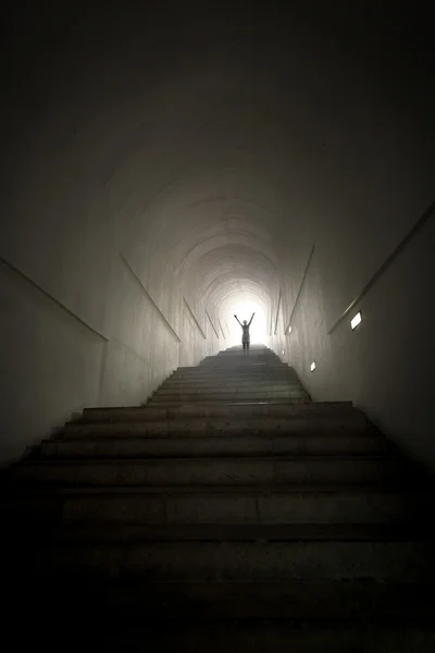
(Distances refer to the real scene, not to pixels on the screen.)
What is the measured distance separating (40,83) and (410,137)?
10.1 feet

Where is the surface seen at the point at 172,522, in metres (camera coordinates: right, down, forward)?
(-0.31, 1.36, 2.36)

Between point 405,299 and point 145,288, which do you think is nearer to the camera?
point 405,299

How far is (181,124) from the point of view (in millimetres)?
4383

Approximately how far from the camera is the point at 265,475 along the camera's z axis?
9.09 ft

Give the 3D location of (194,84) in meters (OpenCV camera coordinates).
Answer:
(-0.26, -2.69, 3.79)

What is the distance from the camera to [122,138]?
4.08 meters

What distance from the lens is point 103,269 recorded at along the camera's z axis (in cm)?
502

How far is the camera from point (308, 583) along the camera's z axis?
1.86 m

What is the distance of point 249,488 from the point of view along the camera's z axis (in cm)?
258

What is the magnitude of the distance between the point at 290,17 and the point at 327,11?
34 cm

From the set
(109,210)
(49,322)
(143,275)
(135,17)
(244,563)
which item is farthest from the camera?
(143,275)

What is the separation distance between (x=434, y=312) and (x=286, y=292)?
22.0 ft

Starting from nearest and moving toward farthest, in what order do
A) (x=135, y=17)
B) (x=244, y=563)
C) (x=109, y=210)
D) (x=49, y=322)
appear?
(x=244, y=563)
(x=135, y=17)
(x=49, y=322)
(x=109, y=210)

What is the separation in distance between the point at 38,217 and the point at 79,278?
107 centimetres

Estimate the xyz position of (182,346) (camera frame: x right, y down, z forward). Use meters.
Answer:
(-1.07, 0.61, 10.33)

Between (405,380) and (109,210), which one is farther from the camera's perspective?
(109,210)

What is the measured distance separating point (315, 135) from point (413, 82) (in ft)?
5.05

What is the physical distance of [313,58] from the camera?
126 inches

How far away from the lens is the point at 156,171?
5.10 metres

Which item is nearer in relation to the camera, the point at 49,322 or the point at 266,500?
the point at 266,500

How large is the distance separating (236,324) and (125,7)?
20083 mm

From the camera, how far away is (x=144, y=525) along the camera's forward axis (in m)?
2.32
